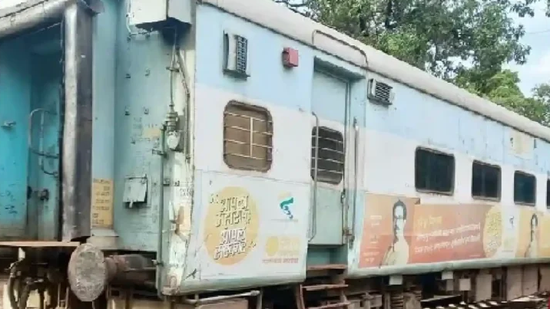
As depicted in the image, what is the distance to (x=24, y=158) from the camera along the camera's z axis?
19.4 ft

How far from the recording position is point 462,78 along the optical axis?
1780cm

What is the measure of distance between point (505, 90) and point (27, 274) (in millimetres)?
27621

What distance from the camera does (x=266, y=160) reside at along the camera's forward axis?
5.90 metres

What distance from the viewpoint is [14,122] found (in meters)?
5.88

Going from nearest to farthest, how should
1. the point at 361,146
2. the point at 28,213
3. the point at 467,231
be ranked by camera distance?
the point at 28,213, the point at 361,146, the point at 467,231

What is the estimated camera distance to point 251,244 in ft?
18.4

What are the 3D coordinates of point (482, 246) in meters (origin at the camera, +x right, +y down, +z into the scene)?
(2.73, 1.22, 9.84)

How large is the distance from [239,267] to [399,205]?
111 inches

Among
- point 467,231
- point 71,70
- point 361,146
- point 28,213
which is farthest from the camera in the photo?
point 467,231

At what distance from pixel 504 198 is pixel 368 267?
4.17 meters

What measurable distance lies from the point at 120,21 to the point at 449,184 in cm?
490

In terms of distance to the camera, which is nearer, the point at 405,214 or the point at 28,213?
the point at 28,213

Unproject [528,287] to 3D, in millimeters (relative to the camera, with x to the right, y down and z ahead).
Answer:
(4319, 2261, 12673)

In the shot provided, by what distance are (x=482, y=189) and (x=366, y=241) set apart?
131 inches

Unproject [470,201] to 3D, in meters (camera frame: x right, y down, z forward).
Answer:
(2.49, 0.60, 9.50)

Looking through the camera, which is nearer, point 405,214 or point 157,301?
point 157,301

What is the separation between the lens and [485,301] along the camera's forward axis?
11888 mm

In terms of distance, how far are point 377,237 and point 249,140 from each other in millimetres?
2242

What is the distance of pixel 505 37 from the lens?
16868mm

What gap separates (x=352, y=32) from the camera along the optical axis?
1645 centimetres

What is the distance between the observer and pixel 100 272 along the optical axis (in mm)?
4782

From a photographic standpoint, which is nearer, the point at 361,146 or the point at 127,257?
the point at 127,257
